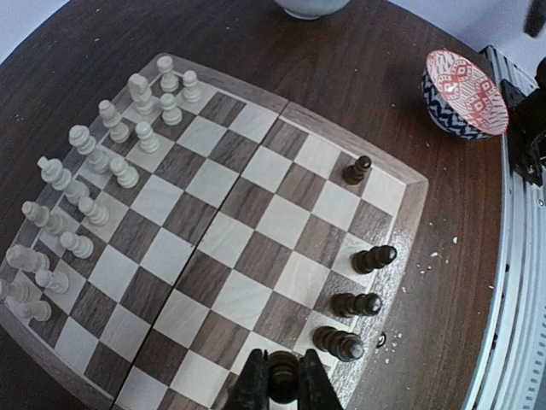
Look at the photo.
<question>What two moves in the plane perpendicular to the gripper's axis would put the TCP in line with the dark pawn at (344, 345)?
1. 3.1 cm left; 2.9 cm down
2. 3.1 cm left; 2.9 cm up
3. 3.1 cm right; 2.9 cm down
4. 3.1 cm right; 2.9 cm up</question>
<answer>3</answer>
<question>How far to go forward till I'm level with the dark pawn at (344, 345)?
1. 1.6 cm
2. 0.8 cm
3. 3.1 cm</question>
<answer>3</answer>
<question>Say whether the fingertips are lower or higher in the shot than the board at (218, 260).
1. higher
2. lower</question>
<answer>2</answer>
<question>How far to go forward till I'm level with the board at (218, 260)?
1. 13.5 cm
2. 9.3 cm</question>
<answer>2</answer>
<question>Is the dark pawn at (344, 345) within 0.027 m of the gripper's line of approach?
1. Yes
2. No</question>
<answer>2</answer>
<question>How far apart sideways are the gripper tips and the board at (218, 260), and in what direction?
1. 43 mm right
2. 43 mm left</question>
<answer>2</answer>
